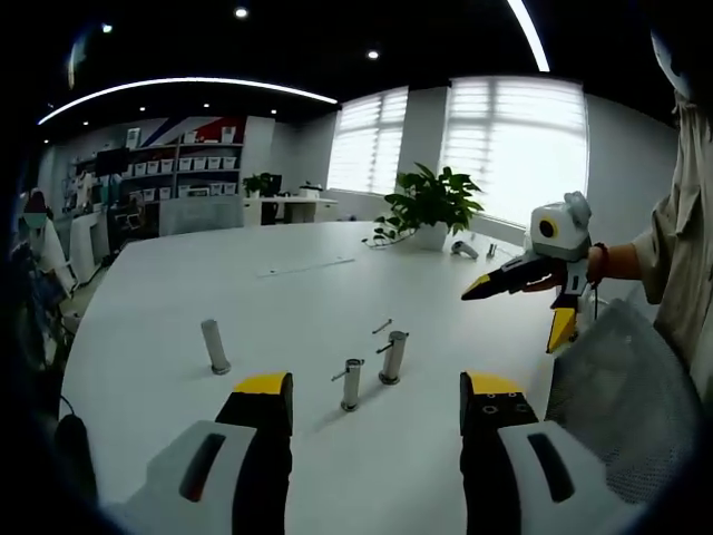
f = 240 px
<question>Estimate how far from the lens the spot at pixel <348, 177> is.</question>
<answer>3.836 m</answer>
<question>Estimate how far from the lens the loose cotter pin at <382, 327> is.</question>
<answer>0.373 m</answer>
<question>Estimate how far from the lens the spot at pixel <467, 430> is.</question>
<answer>0.069 m</answer>
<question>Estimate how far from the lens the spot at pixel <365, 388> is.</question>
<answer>0.247 m</answer>
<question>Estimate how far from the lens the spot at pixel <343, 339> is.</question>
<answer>0.332 m</answer>
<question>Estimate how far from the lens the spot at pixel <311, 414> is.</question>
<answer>0.200 m</answer>
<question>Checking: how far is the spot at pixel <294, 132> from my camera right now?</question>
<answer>4.801 m</answer>
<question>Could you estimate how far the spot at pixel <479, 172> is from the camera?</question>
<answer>2.269 m</answer>
